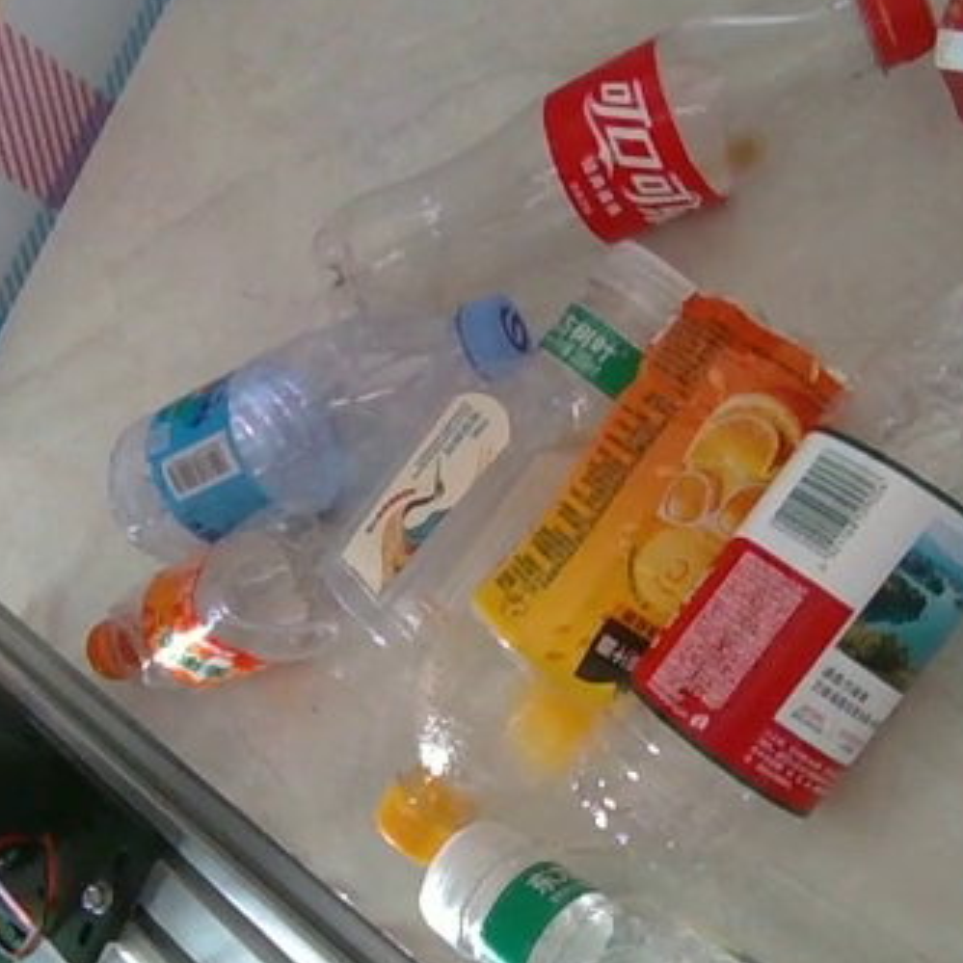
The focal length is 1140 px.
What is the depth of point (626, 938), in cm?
31.3
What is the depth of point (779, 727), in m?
0.29
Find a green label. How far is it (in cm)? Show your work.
Pixel: (542, 886)
Opposite edges: (489, 961), (565, 870)
Size in pixels = √((565 − 489)² + (961 − 870)²) = 119 px
Actual size ≈ 3.5 cm
Depth = focal length × actual size / size in pixels = 1140 × 3.5 / 119 = 33.5 cm
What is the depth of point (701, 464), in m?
0.33
